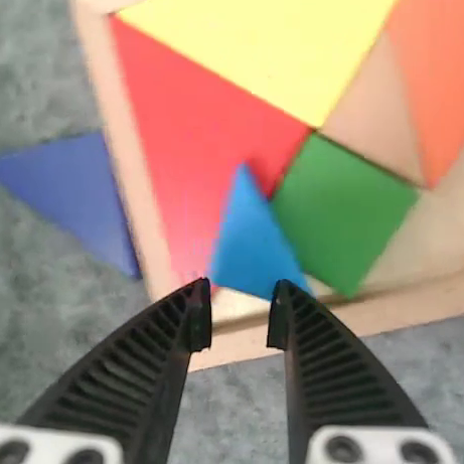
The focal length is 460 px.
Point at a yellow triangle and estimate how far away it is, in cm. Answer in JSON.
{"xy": [290, 40], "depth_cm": 13.4}
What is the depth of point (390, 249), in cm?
14.1
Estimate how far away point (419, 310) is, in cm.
14.0
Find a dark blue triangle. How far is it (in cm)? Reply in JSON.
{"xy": [61, 177], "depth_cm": 15.1}
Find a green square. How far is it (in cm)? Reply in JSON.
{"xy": [339, 206], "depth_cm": 13.5}
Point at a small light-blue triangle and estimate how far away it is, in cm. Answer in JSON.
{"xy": [252, 258], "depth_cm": 13.0}
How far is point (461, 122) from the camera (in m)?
0.127
